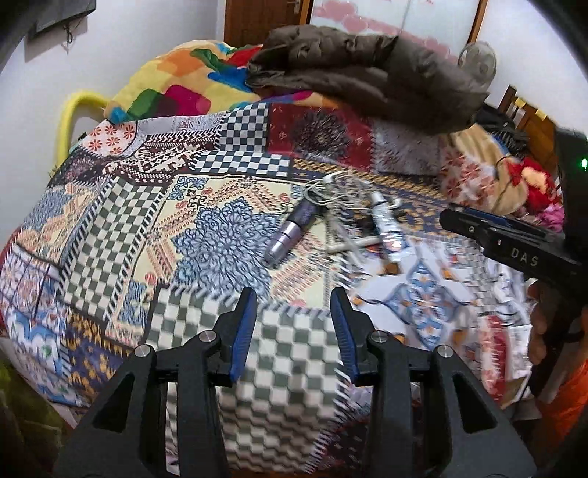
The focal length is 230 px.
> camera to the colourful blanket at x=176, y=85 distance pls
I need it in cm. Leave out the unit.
41.9
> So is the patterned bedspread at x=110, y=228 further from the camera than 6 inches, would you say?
Yes.
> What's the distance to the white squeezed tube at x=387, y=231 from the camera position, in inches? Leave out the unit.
9.8
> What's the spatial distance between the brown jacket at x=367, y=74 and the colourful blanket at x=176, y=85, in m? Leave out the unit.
0.453
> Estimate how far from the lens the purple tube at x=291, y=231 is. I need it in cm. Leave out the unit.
23.6
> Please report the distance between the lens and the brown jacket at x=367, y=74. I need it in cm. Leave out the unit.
32.6
